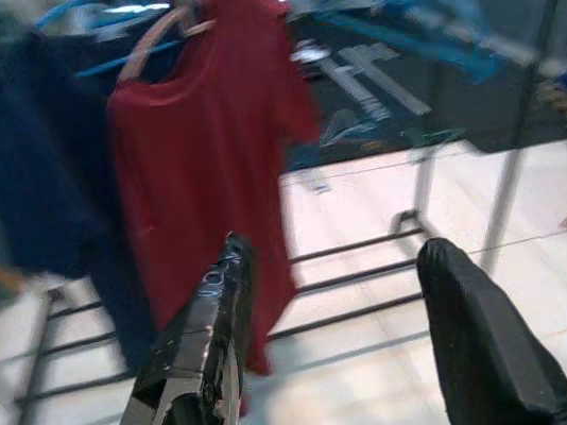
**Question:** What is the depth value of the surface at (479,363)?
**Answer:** 73 millimeters

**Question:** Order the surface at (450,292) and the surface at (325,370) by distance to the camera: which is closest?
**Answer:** The surface at (450,292)

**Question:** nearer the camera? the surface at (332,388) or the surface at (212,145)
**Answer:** The surface at (212,145)

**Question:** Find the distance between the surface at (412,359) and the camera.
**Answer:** 928 millimeters

